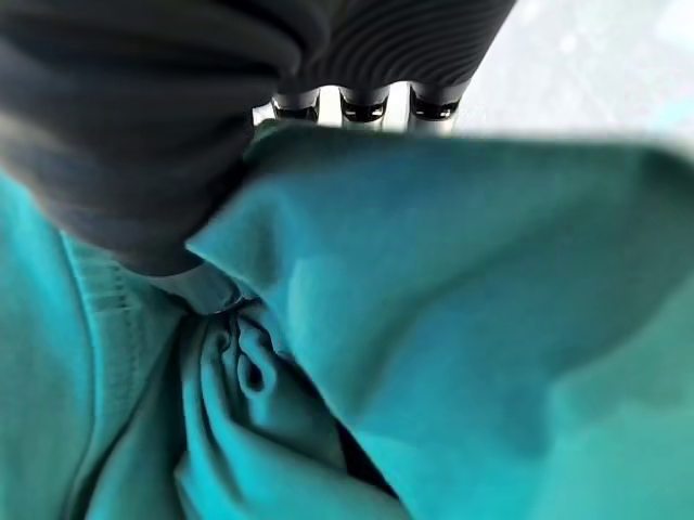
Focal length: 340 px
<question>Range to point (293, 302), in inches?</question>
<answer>It's about 2.8 in away.</answer>
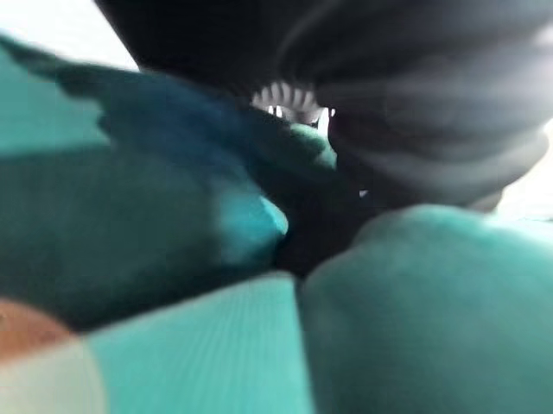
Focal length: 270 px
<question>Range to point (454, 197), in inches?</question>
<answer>It's about 2.5 in away.</answer>
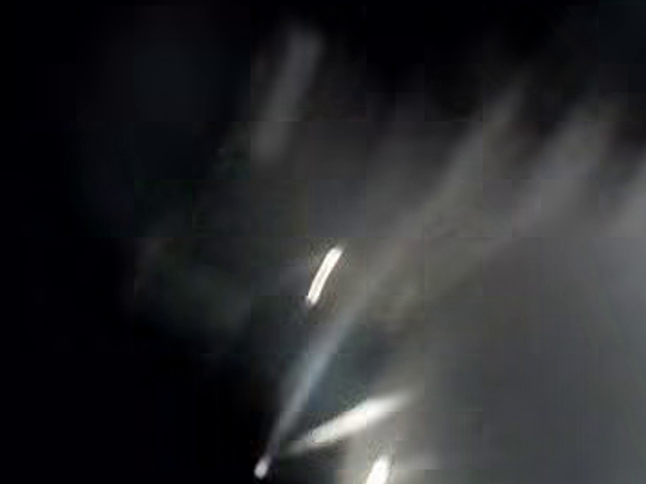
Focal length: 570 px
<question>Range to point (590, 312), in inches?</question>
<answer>It's about 3.2 in away.</answer>
